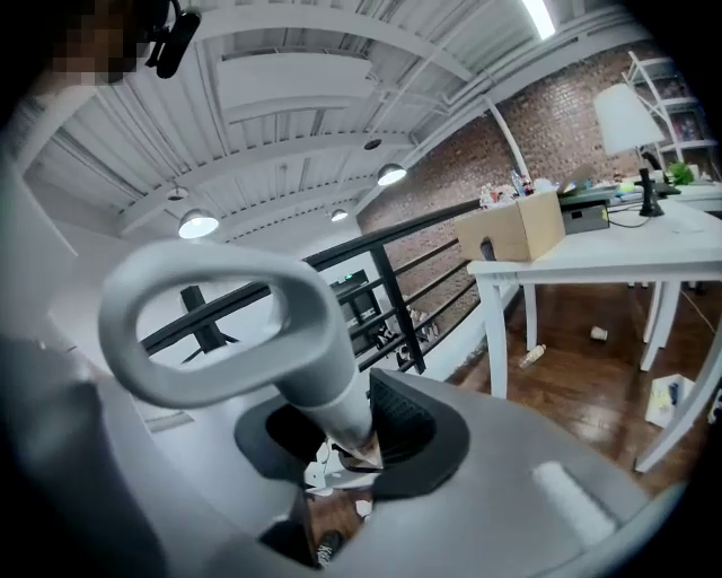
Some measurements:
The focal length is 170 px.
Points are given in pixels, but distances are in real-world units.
The vector from the spot at pixel column 349, row 273 to the spot at pixel column 436, row 374 has a length of 5.75 m.
In this photo, of the spot at pixel column 300, row 140 and the spot at pixel column 361, row 164, the more distant one is the spot at pixel column 361, row 164.
The range from the camera to the spot at pixel column 448, row 362 is 0.99 m.
